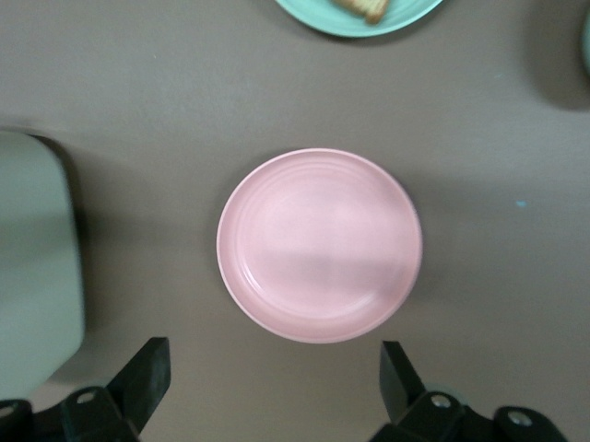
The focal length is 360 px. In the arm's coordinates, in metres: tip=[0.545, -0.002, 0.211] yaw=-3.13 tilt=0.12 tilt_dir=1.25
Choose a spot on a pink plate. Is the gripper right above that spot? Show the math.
Pink plate: pixel (320, 239)
Spot straight below the gripper: (295, 244)
Gap right in the image: about 0.026 m
Gap up in the image: about 0.005 m
Image right, in the arm's axes = (cos(yaw), sin(yaw)) = (cos(-3.13), sin(-3.13)) = (-1.000, -0.012)
Image up, in the arm's axes = (-sin(yaw), cos(yaw)) = (0.012, -1.000)
Move = gap right * image right + gap up * image up = 0.026 * (-1.000, -0.012) + 0.005 * (0.012, -1.000) = (-0.026, -0.005) m
Goal = tip + move = (0.545, -0.002) + (-0.026, -0.005) = (0.519, -0.007) m
Distance to move = sqrt((-0.026)^2 + (-0.005)^2) = 0.026 m
Lined up (within 0.02 m)? 0.026 >= 0.02, so no
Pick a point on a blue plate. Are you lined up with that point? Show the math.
Blue plate: pixel (324, 16)
Spot straight below the gripper: (295, 244)
Gap right in the image: about 0.031 m
Gap up in the image: about 0.210 m
Image right, in the arm's axes = (cos(yaw), sin(yaw)) = (cos(-3.13), sin(-3.13)) = (-1.000, -0.012)
Image up, in the arm's axes = (-sin(yaw), cos(yaw)) = (0.012, -1.000)
Move = gap right * image right + gap up * image up = 0.031 * (-1.000, -0.012) + 0.210 * (0.012, -1.000) = (-0.028, -0.210) m
Goal = tip + move = (0.545, -0.002) + (-0.028, -0.210) = (0.517, -0.212) m
Distance to move = sqrt((-0.028)^2 + (-0.210)^2) = 0.212 m
Lined up (within 0.02 m)? 0.212 >= 0.02, so no
